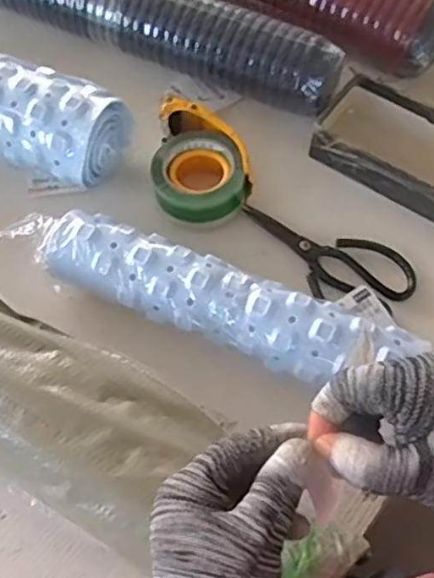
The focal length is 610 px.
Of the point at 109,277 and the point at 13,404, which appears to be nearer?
the point at 13,404

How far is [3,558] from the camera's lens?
1.795ft

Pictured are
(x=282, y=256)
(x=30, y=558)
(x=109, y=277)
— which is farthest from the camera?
(x=282, y=256)

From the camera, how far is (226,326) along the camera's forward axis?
60.5 centimetres

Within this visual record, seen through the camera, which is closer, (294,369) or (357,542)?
(357,542)

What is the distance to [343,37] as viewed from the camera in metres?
0.84

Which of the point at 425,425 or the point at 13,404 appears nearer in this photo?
the point at 425,425

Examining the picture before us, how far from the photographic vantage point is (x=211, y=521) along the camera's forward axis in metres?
0.29

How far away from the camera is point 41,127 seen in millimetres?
677

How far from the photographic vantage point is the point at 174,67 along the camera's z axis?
2.695ft

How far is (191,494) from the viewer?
30.2cm

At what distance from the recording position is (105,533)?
0.50 meters

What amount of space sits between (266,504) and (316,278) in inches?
16.86

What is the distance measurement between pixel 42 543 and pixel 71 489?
99 millimetres

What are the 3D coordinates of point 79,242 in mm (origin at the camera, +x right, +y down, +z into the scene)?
(-143, -47, 629)

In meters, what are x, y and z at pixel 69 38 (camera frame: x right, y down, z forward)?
(-0.208, -0.351, 0.875)

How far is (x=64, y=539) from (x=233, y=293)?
0.944ft

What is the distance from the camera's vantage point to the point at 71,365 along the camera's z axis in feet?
1.78

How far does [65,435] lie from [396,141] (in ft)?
1.90

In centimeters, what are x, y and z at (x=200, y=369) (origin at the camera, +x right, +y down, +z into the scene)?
(-1.9, 8.9, 65.4)

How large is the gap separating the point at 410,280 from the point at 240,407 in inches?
9.60

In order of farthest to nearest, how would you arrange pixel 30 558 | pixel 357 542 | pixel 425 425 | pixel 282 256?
pixel 282 256
pixel 30 558
pixel 357 542
pixel 425 425

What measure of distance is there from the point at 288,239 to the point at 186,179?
5.69 inches
